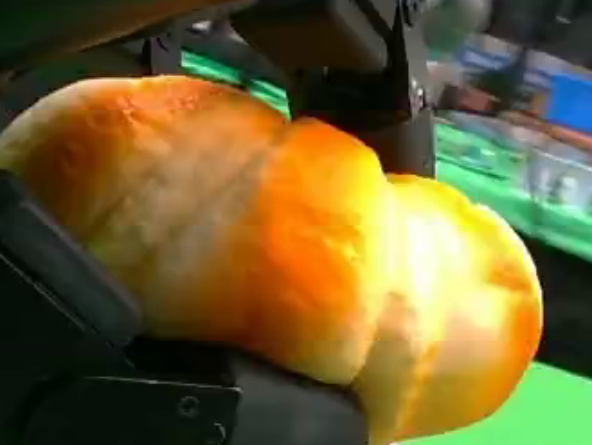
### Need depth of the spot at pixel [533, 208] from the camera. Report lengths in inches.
34.9 inches

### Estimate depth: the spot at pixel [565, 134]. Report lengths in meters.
0.973 meters

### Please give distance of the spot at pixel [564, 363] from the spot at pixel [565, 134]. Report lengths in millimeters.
311 millimeters

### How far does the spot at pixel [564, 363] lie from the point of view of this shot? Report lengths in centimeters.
92.6 centimeters

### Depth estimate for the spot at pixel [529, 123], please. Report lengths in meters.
1.026 meters

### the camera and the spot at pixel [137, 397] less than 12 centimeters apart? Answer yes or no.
Yes

